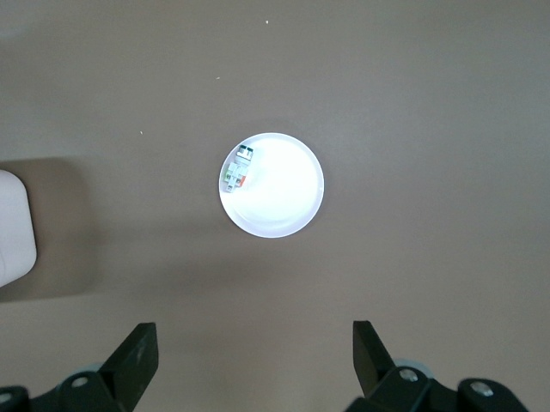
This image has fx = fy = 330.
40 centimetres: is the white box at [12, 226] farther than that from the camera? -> Yes.
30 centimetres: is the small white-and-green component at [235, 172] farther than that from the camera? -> Yes.
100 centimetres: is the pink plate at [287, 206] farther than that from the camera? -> No.
